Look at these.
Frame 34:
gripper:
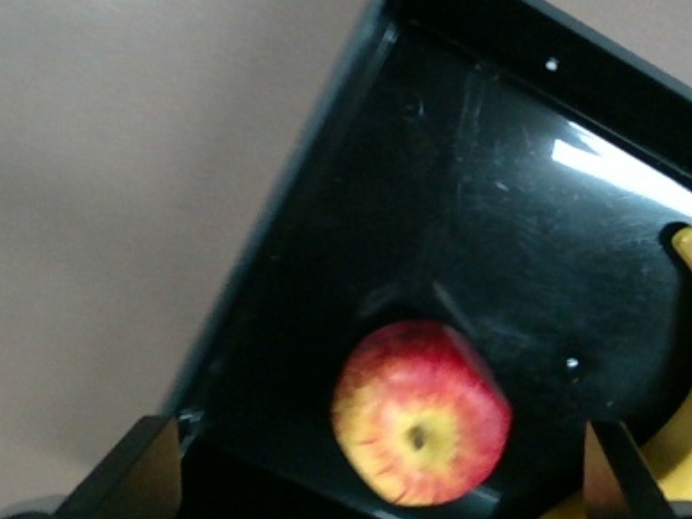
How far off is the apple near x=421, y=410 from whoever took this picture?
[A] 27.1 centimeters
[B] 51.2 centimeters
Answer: [A] 27.1 centimeters
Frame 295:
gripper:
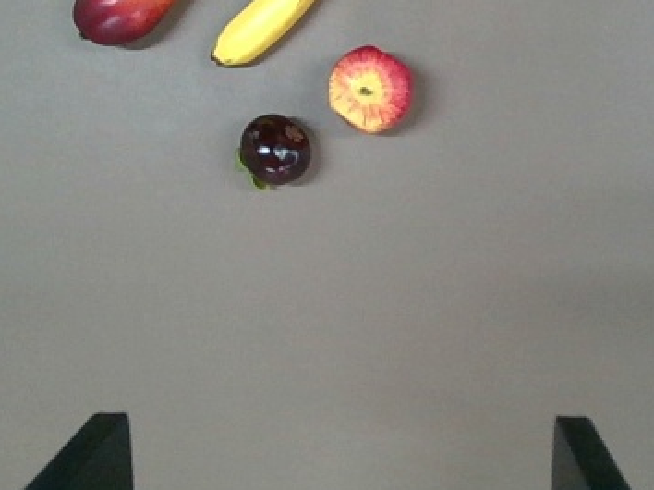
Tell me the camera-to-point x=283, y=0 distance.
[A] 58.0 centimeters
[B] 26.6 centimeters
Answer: [A] 58.0 centimeters
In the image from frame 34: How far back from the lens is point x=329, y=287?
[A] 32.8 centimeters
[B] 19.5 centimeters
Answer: [A] 32.8 centimeters
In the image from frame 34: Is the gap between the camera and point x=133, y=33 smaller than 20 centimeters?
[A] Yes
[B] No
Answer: [B] No
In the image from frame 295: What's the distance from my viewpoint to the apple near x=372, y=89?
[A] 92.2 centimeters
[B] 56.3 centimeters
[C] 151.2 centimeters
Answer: [B] 56.3 centimeters
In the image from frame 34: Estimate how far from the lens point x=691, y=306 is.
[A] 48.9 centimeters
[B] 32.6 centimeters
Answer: [B] 32.6 centimeters
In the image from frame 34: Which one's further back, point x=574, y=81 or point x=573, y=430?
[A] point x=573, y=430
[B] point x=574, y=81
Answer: [A] point x=573, y=430
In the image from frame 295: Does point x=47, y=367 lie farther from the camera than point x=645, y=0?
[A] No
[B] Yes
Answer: [B] Yes
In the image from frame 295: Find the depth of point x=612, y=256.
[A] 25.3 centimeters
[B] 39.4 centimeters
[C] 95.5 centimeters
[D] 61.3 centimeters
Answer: [D] 61.3 centimeters
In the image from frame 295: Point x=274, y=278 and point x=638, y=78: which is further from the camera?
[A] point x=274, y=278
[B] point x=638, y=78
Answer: [A] point x=274, y=278
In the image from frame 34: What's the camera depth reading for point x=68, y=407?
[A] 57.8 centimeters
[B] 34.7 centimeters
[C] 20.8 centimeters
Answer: [B] 34.7 centimeters
